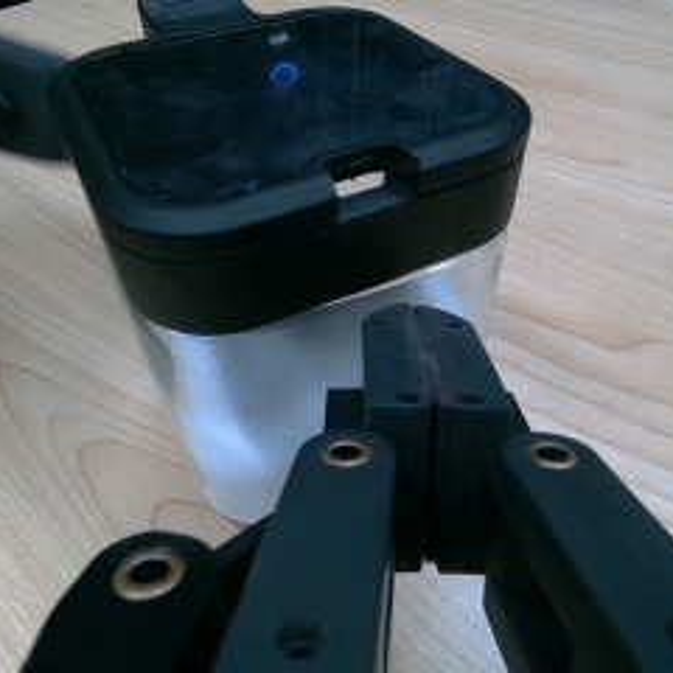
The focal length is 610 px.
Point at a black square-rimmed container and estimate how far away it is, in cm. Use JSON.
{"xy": [231, 121], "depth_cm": 10.2}
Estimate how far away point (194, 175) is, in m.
0.091
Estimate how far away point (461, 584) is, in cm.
13.2
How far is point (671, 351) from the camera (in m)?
0.180
